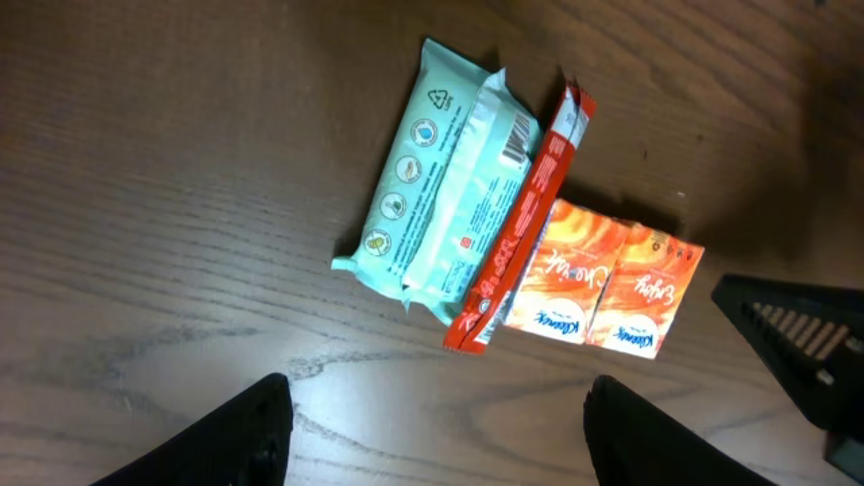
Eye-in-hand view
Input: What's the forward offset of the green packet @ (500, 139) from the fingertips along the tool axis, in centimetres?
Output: 14.4 cm from the fingertips.
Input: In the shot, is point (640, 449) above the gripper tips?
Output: No.
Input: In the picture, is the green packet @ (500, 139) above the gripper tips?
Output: Yes.
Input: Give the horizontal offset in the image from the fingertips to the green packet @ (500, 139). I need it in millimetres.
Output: Around 32 mm to the right.
